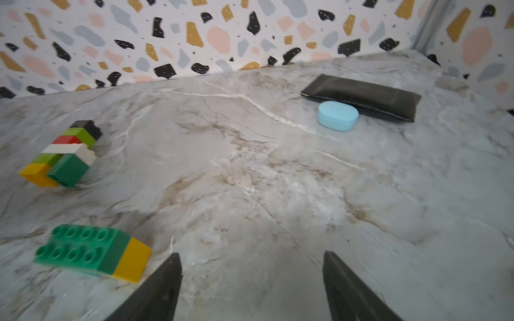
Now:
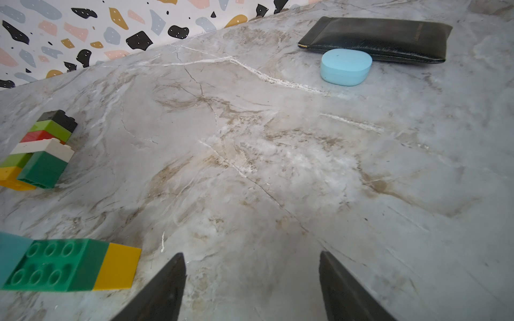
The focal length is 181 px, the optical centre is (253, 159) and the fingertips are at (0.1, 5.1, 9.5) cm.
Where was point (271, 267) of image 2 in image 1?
[266, 274]
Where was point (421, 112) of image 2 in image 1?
[396, 159]
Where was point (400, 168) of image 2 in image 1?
[377, 202]
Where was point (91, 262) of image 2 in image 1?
[116, 250]
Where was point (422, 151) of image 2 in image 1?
[395, 190]
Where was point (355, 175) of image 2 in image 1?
[341, 203]
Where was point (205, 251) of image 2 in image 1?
[209, 255]
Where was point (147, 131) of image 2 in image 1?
[165, 147]
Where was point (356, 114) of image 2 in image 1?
[344, 154]
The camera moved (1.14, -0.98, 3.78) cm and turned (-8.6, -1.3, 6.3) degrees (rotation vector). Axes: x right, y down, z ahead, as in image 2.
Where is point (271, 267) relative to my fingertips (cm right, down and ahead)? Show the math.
In image 1: (266, 274)
Lens distortion: small
Corrected for the turn = (266, 274) rotated by (8.6, 1.3, -6.3) degrees = (279, 237)
Disparity in y = 237 - 267 = -30 px
Pixels from centre = 237 - 159 = 78 px
Depth = (focal length * move down - pixels from centre * move ahead) / disparity = (181 * (-0.98) - 78 * 3.78) / (-30) = (-177.38 - 294.84) / (-30) = -472.22 / (-30) = 15.7 cm
Right of the camera ≈ 1.6 cm
Down from the camera ≈ 8.8 cm
From the fingertips = (right, down, depth) - fingertips = (1.6, 8.8, 15.7) - (0.1, 5.1, 9.5) = (1.5, 3.7, 6.2) cm
Between the fingers? no
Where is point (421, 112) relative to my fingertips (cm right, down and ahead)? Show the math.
In image 1: (396, 159)
Lens distortion: small
Corrected for the turn = (396, 159) rotated by (8.6, 1.3, -6.3) degrees = (403, 115)
Disparity in x = 403 - 421 = -18 px
Pixels from centre = 403 - 253 = 150 px
Depth = (focal length * move right - pixels from centre * move ahead) / disparity = (181 * 1.14 - 150 * 3.78) / (-18) = (206.34 - 567) / (-18) = -360.66 / (-18) = 20.0 cm
Right of the camera ≈ 18.7 cm
Down from the camera ≈ -4.9 cm
From the fingertips = (right, down, depth) - fingertips = (18.7, -4.9, 20.0) - (0.1, 5.1, 9.5) = (18.6, -10.0, 10.5) cm
Between the fingers? no
